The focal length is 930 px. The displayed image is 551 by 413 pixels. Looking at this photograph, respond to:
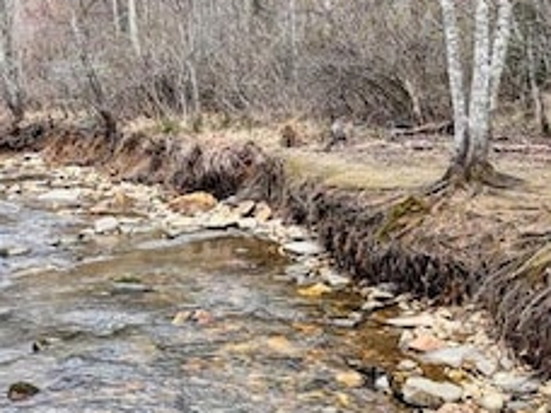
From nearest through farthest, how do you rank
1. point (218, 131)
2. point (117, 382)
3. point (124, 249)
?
point (117, 382) → point (124, 249) → point (218, 131)

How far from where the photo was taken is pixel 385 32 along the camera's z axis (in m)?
13.2

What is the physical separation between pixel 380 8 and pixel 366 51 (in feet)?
2.15

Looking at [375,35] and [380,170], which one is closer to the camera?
[380,170]

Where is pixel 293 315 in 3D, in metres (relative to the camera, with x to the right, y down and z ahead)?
(0.14, 0.84, 7.31)

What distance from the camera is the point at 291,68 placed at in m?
14.8

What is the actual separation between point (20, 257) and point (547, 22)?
7905 millimetres

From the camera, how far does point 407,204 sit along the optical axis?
837 centimetres

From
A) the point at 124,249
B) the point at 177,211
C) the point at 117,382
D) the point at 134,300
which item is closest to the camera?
the point at 117,382

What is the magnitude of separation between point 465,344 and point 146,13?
42.7 ft

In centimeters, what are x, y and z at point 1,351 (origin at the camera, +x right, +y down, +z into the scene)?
(-193, 102, 652)

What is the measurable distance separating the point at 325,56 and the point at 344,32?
20.9 inches

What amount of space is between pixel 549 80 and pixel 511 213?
27.9 ft

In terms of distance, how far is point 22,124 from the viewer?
19143mm

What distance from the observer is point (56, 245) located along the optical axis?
10139 millimetres

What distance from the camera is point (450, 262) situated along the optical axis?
287 inches

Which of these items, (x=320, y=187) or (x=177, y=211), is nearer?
(x=320, y=187)

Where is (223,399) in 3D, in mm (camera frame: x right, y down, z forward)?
(-313, 1144, 5577)

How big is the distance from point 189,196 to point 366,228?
4.37 metres

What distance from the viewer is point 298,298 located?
7773 millimetres

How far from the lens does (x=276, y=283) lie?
325 inches

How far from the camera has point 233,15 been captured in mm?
16290

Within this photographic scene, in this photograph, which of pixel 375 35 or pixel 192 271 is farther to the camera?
pixel 375 35
